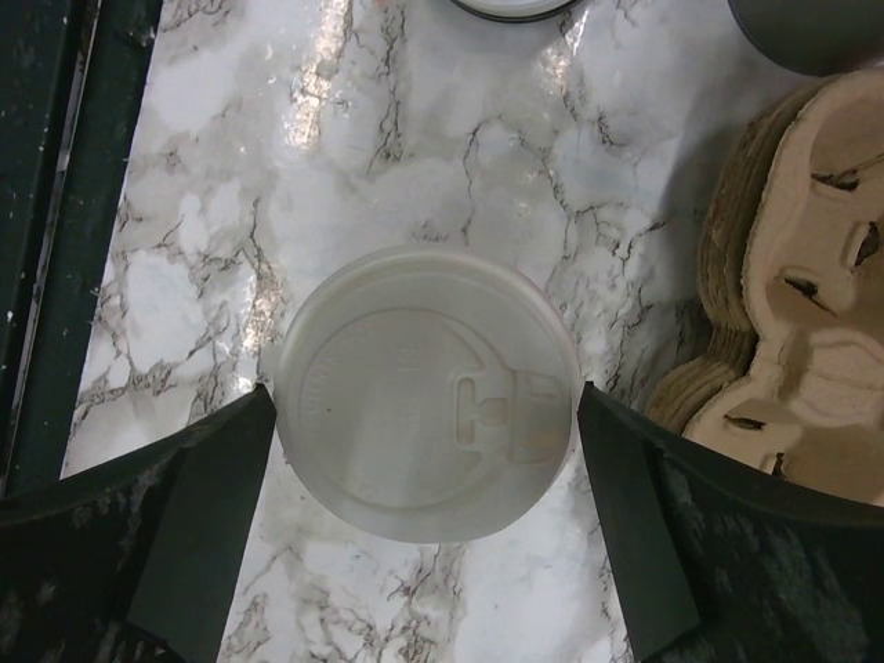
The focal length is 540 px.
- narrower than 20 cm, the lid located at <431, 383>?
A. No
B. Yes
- B
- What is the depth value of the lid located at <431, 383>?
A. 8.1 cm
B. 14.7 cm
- B
